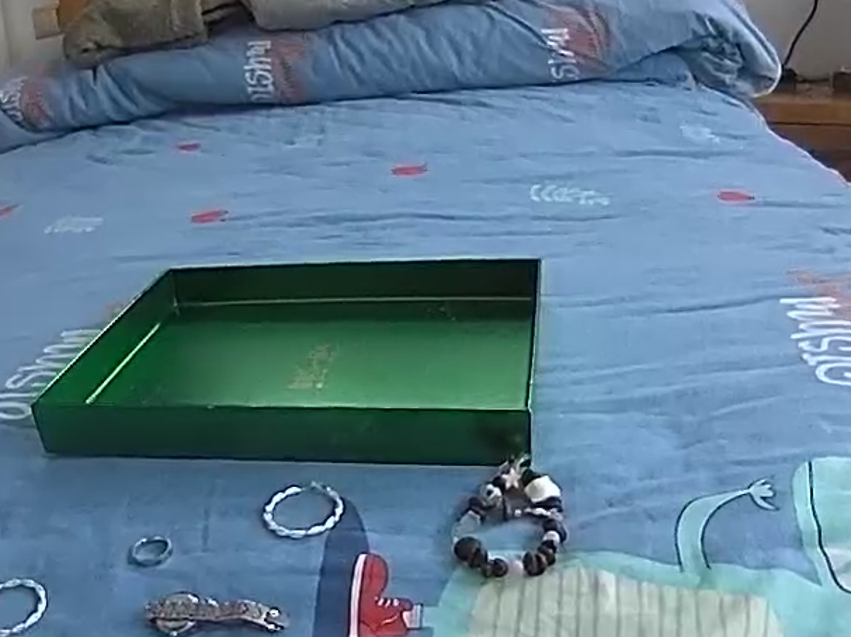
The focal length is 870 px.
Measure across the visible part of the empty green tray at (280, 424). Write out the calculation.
True size ≈ 31.1 cm
Edges: (70, 362), (535, 362)
Size in pixels = 535 − 70 = 465 px
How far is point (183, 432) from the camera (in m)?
0.480
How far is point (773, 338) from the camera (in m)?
0.570
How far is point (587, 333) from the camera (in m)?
0.599
